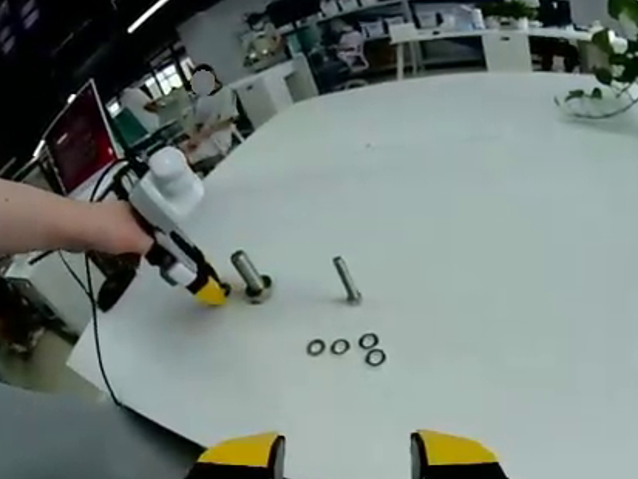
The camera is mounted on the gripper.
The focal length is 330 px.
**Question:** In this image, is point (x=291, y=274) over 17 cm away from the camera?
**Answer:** yep

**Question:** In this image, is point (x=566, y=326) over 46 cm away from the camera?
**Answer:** nope

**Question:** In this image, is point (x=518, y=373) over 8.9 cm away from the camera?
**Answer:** yep

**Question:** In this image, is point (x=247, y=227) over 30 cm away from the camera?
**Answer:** yep

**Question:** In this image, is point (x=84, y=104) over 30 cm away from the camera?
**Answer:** yep

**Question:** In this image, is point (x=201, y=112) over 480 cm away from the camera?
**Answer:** nope

